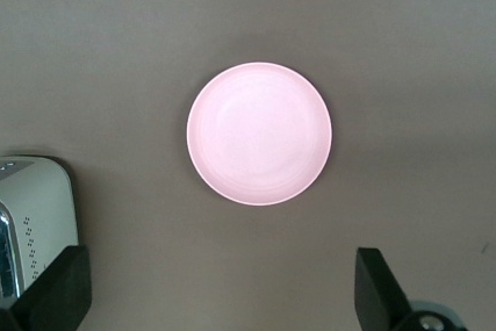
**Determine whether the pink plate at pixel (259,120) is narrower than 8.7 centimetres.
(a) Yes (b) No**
(b) No

